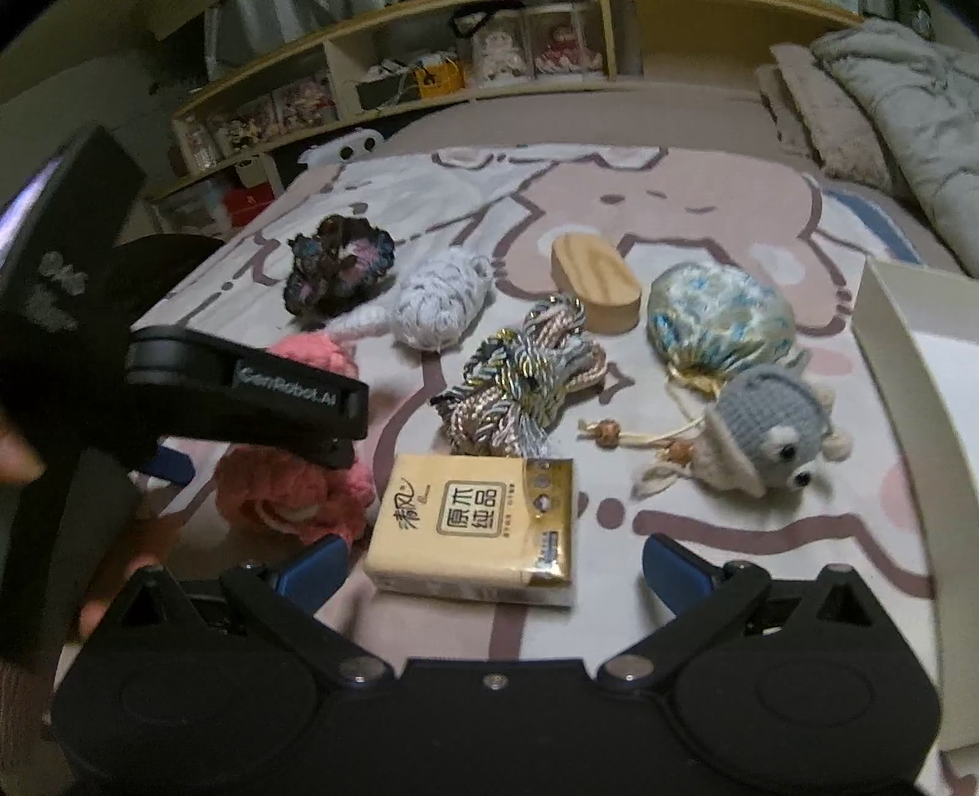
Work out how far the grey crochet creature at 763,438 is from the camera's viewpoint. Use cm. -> ~14.9 centimeters.
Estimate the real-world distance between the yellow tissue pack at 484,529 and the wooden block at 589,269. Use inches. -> ~7.5 inches.
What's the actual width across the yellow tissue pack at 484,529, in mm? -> ~70 millimeters.
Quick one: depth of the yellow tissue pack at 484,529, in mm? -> ~153 millimeters.
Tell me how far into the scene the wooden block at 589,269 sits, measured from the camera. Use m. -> ~0.273 meters.
